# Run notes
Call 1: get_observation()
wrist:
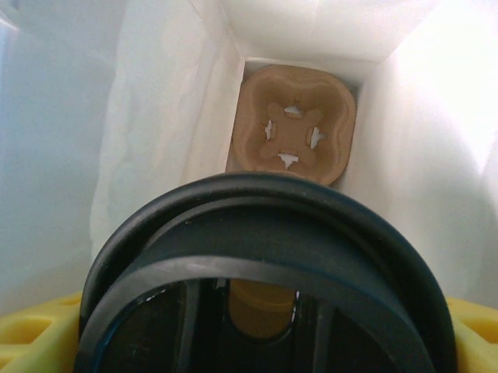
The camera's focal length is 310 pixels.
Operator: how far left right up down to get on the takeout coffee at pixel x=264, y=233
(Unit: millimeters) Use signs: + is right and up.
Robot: (1, 40)
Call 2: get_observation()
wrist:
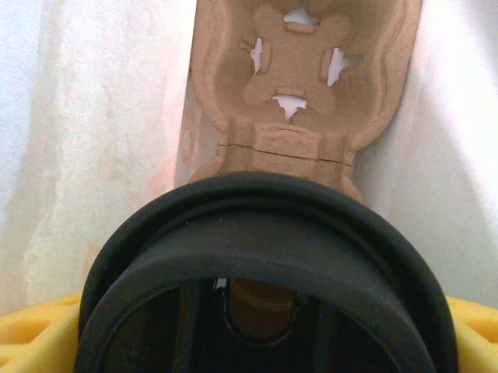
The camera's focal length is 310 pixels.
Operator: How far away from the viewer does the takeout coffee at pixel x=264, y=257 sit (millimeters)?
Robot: 50
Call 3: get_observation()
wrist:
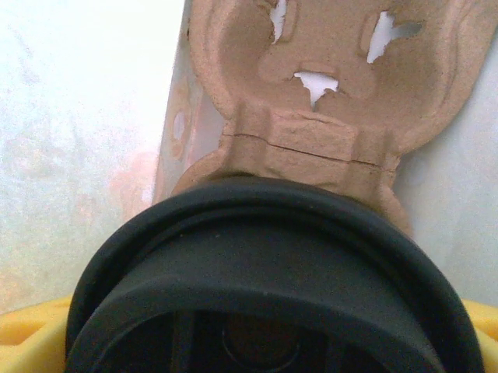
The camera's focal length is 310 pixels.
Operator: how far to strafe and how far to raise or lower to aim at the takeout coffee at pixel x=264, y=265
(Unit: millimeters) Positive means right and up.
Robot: (1, 36)
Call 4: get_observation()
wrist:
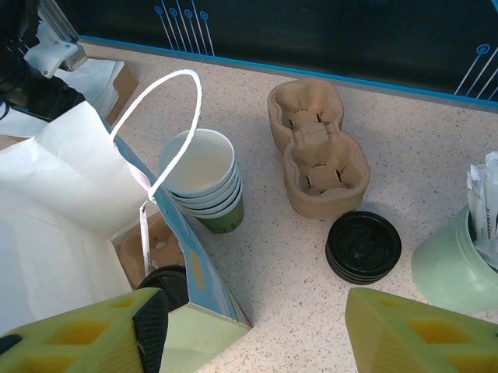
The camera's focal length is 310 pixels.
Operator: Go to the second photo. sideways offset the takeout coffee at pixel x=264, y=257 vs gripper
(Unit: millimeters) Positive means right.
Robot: 1
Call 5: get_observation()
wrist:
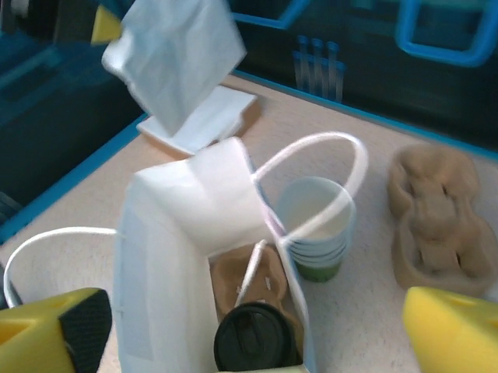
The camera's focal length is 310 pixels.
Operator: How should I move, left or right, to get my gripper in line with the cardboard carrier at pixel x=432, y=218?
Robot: right
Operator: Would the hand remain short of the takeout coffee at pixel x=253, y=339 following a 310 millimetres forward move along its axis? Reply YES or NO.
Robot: NO.
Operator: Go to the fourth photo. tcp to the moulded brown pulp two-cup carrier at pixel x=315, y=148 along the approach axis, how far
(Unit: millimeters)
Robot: 341
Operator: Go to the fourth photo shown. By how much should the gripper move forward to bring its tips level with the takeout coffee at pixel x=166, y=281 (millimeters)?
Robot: 179
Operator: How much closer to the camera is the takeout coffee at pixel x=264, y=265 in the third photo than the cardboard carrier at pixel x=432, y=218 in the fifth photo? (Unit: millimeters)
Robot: 335
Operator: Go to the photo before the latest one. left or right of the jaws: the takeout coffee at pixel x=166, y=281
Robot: left
